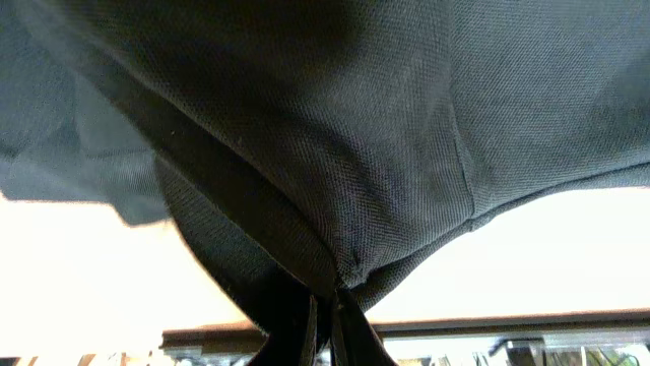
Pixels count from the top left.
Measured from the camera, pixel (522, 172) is 16.3 cm away.
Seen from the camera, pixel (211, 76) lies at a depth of 11.4 cm.
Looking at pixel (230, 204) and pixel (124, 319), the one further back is pixel (124, 319).
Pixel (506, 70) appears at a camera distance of 13.6 cm.
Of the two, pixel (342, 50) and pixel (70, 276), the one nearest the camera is pixel (342, 50).
